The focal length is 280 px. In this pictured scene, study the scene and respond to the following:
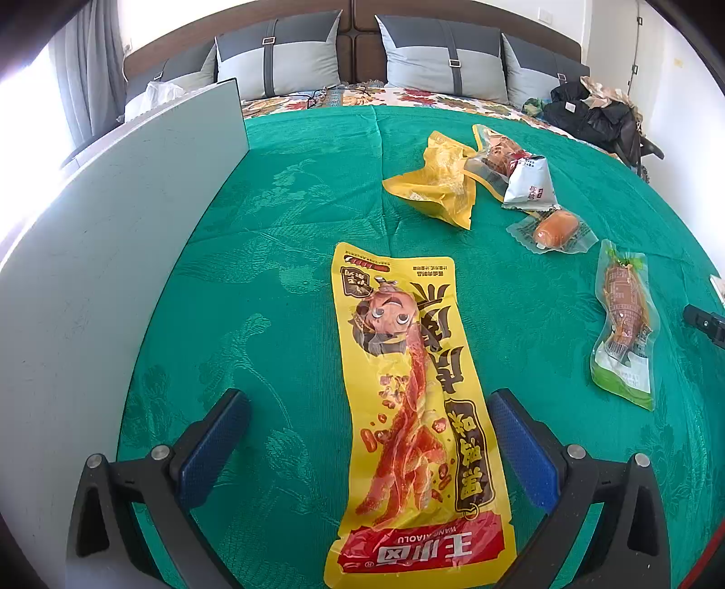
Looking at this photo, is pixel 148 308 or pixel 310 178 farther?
pixel 310 178

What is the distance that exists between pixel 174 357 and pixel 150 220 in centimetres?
8.9

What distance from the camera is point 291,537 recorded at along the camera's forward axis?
78 millimetres

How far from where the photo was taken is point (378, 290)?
0.14 meters

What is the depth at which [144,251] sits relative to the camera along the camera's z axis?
0.13 metres

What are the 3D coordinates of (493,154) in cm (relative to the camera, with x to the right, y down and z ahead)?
(11.6, -14.3, 20.5)

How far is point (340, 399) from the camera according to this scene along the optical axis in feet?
0.37

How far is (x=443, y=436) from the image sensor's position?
96mm

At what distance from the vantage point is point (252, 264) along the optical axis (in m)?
0.16

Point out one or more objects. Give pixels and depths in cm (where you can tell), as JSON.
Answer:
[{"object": "crumpled yellow bag", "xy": [439, 181], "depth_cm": 17.6}, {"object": "green-edged packet", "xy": [625, 325]}, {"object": "green cloth", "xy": [289, 253], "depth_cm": 16.4}, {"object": "long yellow snack packet", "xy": [407, 399], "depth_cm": 10.6}, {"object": "white pouch", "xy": [528, 183], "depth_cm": 17.1}, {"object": "grey-white box wall", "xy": [114, 218]}]

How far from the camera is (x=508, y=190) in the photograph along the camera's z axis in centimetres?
18.3

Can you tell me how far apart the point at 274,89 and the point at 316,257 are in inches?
44.95

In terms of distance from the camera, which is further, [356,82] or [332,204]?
[356,82]

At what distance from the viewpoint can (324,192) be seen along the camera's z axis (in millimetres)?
206

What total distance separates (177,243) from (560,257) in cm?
27.9

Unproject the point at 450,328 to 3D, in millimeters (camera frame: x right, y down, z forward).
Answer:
(41, 8, 130)

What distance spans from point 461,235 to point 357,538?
178mm

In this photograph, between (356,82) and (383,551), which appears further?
(356,82)
